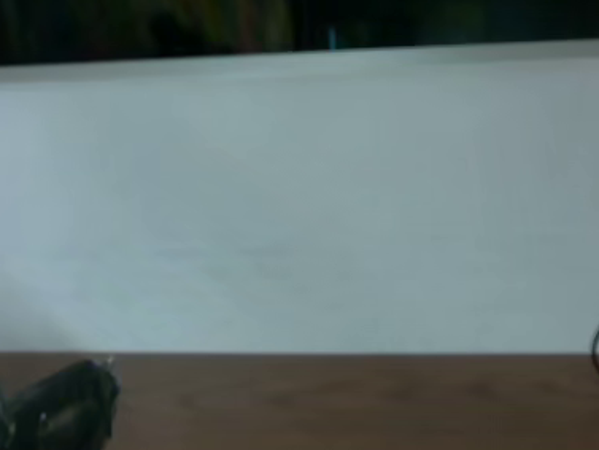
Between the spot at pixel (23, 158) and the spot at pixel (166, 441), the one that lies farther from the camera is the spot at pixel (23, 158).
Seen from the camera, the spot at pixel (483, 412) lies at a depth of 0.52 m.
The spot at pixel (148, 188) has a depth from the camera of 0.66 m.
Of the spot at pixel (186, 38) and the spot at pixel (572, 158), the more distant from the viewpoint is the spot at pixel (186, 38).
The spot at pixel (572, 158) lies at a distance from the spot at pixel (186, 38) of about 0.52 m.
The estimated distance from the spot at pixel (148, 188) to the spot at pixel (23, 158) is 0.16 m.
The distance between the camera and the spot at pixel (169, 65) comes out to 0.62 m.
